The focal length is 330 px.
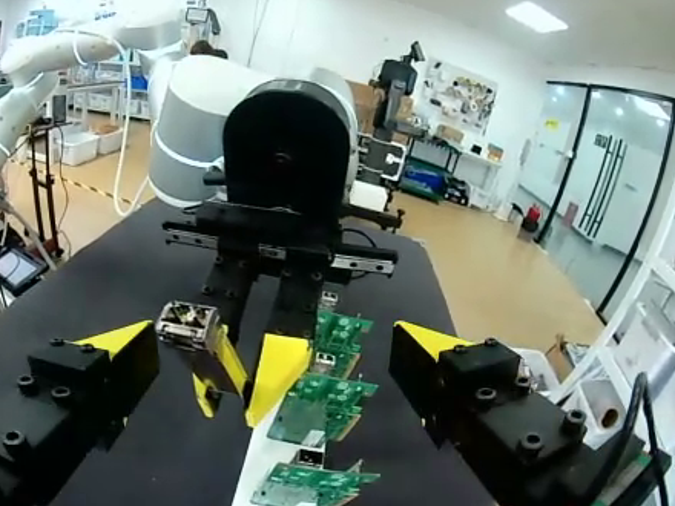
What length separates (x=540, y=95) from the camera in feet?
11.99

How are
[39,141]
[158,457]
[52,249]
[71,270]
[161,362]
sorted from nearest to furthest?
1. [158,457]
2. [161,362]
3. [71,270]
4. [52,249]
5. [39,141]

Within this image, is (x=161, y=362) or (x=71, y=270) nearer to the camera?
(x=161, y=362)

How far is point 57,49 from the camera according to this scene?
39.5 cm

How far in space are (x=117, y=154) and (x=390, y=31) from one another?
3.58m

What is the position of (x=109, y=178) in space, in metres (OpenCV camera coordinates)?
(-1.870, -0.581, 2.152)

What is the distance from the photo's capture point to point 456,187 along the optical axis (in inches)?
155.40

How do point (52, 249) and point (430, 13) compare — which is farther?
point (430, 13)

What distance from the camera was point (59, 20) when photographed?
9.201 ft

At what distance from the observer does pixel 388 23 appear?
333.9 centimetres

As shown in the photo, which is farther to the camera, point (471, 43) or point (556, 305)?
point (471, 43)

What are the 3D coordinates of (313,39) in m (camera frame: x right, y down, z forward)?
(-0.217, -2.704, 3.475)

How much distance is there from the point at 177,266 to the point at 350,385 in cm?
39.4

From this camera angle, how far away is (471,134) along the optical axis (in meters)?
3.96

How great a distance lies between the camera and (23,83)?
1.307 feet

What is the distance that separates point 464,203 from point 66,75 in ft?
13.95

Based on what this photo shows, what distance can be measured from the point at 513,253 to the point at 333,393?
3.47 meters

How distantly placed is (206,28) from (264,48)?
0.83 m

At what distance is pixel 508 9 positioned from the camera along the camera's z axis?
2493 mm

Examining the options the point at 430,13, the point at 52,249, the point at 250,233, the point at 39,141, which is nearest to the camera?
the point at 250,233

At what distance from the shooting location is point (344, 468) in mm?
296

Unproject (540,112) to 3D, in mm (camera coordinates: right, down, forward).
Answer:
(3094, -1899, 3769)

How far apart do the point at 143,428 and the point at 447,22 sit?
15.220ft
